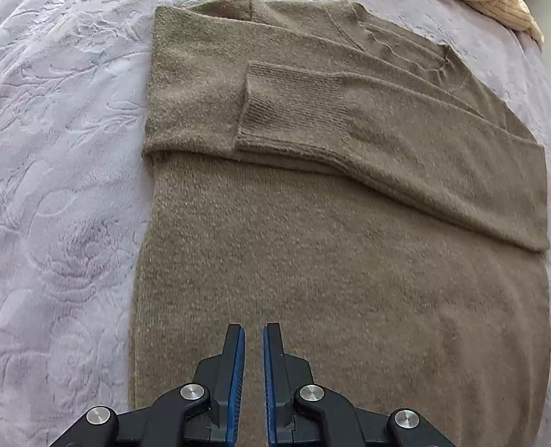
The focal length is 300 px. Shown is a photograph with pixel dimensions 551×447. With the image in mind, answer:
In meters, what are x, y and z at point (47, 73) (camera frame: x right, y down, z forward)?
(-0.192, -0.138, 0.185)

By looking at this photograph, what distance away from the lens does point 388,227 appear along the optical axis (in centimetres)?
21.8

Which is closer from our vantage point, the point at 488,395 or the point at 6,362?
the point at 6,362

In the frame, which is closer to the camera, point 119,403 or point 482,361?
point 119,403

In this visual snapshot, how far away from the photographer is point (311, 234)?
0.20m

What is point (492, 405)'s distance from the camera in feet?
0.65

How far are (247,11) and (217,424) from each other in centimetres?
31.4

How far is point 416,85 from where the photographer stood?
26.9 centimetres

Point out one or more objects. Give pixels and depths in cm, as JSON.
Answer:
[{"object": "olive-brown knit sweater", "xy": [328, 234], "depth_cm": 20.4}, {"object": "lilac embossed blanket", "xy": [7, 194], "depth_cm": 15.5}]

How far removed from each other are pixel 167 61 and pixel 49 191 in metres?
0.13

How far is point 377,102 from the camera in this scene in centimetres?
24.1

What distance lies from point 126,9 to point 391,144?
27.7cm

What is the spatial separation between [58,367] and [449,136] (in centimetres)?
37.9

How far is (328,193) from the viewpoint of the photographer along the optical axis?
0.704ft

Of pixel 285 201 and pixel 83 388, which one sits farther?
pixel 285 201

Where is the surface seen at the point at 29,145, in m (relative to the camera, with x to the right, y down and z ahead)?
(-0.182, -0.065, 0.168)

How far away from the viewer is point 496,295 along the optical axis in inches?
9.17

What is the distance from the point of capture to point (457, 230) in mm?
240
